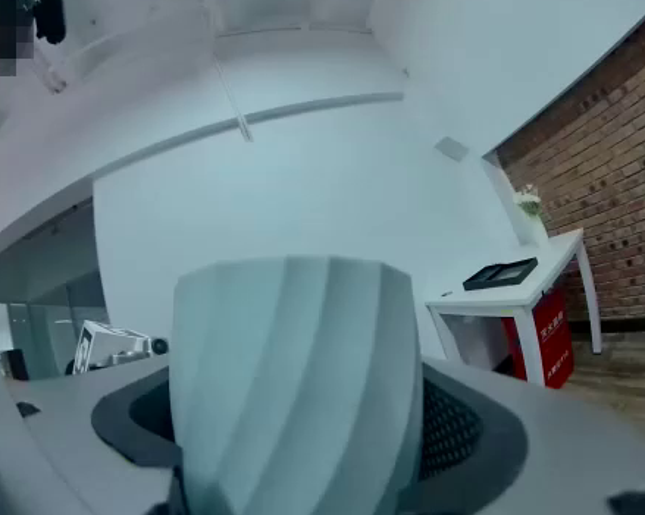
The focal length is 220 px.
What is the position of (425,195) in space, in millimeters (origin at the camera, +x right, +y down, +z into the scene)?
(641, -372, 1285)

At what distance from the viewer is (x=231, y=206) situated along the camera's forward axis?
1.061 metres

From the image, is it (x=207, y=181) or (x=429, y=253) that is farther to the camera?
(x=429, y=253)

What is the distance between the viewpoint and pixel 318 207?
1.145 m

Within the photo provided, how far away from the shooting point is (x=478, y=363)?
1174 mm

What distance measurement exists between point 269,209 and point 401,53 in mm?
1660

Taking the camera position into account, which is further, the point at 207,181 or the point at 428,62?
the point at 428,62

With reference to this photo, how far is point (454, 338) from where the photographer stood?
116.0 centimetres

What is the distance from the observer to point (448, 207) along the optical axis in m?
1.304

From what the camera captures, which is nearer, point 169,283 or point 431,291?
point 169,283

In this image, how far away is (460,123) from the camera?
126.3cm

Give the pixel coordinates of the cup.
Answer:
(294, 402)

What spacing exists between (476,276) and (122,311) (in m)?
1.807

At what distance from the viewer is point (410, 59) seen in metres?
1.284

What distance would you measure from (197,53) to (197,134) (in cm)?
84.8

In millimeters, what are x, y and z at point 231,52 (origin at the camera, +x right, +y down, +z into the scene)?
(-654, -1533, 1170)

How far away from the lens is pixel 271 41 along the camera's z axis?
48.79 inches

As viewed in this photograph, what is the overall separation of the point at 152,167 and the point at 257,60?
3.485 feet
